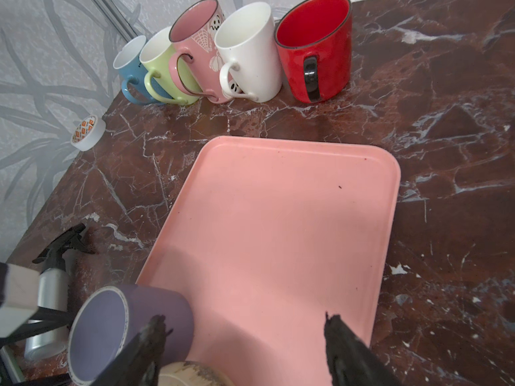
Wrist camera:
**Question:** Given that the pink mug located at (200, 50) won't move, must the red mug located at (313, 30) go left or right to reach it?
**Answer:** left

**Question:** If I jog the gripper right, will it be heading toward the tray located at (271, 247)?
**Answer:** yes

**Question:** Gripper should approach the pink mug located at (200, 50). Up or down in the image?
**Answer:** up

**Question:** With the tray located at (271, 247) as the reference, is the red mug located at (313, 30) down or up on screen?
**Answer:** up

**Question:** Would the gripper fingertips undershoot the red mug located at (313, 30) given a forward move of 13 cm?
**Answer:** yes

